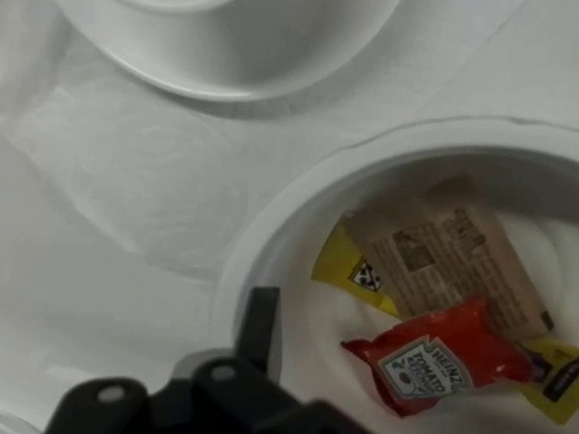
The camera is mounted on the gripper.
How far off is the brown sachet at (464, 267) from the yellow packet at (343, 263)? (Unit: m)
They're about 0.042m apart.
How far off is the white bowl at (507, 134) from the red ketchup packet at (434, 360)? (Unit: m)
They're about 0.090m apart.
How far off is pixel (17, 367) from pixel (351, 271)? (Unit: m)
They're about 0.161m apart.
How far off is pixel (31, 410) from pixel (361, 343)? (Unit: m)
They're about 0.162m apart.
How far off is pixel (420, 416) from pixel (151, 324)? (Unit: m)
They're about 0.114m apart.
